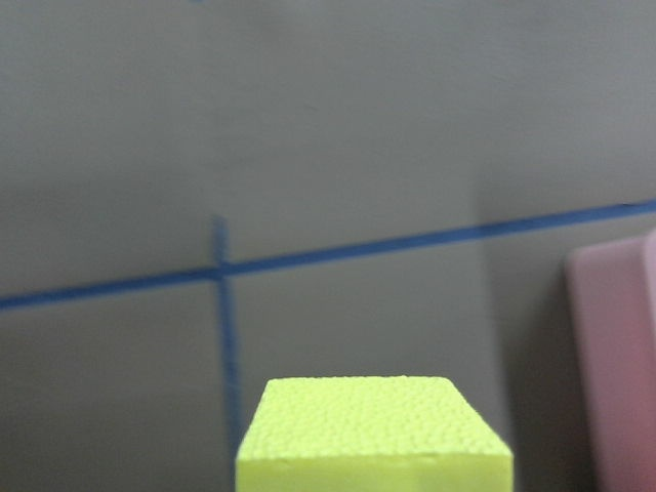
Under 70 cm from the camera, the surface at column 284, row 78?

yep

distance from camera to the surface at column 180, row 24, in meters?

0.335 m, roughly.

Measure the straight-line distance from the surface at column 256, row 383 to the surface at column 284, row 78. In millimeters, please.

~216 mm

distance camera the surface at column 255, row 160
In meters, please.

I'd estimate 0.335 m.

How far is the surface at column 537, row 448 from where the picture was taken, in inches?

Its depth is about 13.3 in.

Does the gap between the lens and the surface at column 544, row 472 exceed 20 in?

nope

